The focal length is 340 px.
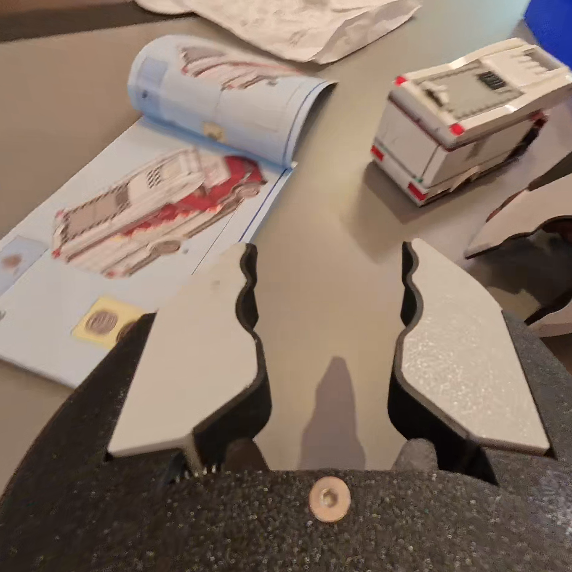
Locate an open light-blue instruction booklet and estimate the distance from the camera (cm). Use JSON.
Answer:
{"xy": [138, 214], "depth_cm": 23.4}

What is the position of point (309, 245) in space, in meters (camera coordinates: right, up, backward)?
(0.019, 0.030, -0.237)

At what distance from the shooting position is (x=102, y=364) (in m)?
0.08

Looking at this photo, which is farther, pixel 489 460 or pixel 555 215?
pixel 555 215

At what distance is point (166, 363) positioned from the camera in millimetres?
81

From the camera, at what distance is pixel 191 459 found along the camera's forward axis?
68 millimetres

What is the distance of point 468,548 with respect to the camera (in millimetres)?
44

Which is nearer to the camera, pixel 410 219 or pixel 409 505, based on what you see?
pixel 409 505

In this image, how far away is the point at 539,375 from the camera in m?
0.07

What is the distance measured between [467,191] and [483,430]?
27.1 cm

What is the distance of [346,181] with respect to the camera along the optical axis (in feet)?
0.89

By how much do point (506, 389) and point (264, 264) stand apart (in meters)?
0.18

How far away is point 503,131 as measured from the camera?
22.7cm

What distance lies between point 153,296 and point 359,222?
0.15m

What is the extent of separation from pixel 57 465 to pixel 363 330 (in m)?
0.17

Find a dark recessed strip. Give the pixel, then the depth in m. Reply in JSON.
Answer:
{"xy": [15, 17], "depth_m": 0.336}

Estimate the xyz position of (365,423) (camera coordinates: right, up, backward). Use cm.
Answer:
(4.5, -7.4, -18.4)

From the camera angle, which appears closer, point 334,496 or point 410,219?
point 334,496

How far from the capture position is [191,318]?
9.3 cm
